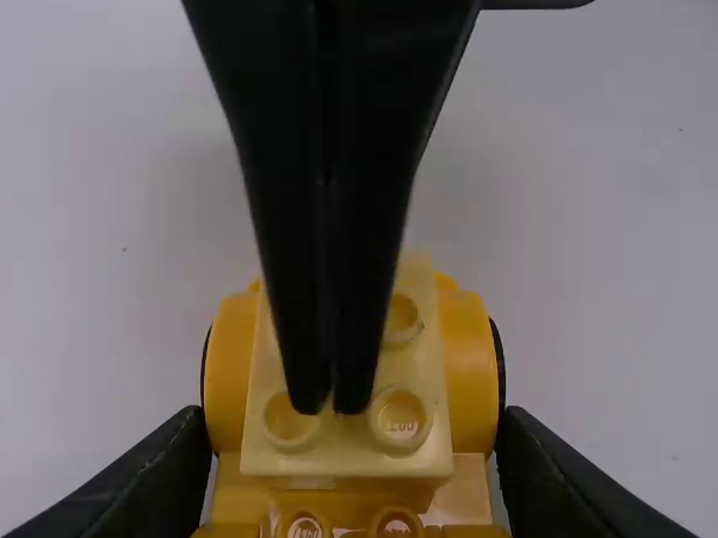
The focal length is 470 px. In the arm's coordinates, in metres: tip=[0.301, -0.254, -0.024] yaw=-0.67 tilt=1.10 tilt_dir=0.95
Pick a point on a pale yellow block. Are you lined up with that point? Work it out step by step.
Pale yellow block: pixel (344, 455)
Going straight down, the gripper lands at: (348, 434)
Offset right in the image ≈ 0.001 m
Offset up in the image ≈ -0.009 m
Image right, in the arm's axes = (cos(yaw), sin(yaw)) = (cos(-0.67), sin(-0.67)) = (0.784, -0.621)
Image up, in the arm's axes = (-sin(yaw), cos(yaw)) = (0.621, 0.784)
Move = offset right × image right + offset up × image up = 0.001 × (0.784, -0.621) + (-0.009) × (0.621, 0.784) = (-0.005, -0.008) m
Target = tip + move = (0.301, -0.254) + (-0.005, -0.008) = (0.296, -0.262) m
Length of the move = √((-0.005)² + (-0.008)²) = 0.009 m
Lined up (within 0.02 m)? 0.009 < 0.02, so yes
